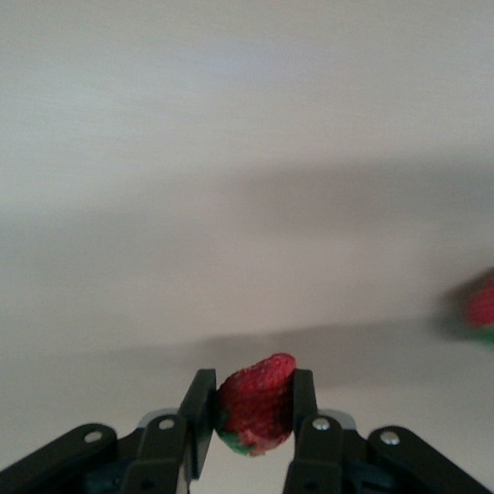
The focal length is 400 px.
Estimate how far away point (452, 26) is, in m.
0.157
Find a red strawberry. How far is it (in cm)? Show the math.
Position in the image: (256, 404)
Edge pixels: (252, 455), (258, 363)
Span in pixels = √((258 - 252)² + (455 - 363)²) = 92 px
Real span ≈ 3.2 cm
Depth = focal length · real span / span in pixels = 400 · 3.2 / 92 = 13.9 cm
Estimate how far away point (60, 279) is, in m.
0.190
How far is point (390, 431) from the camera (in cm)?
11.0
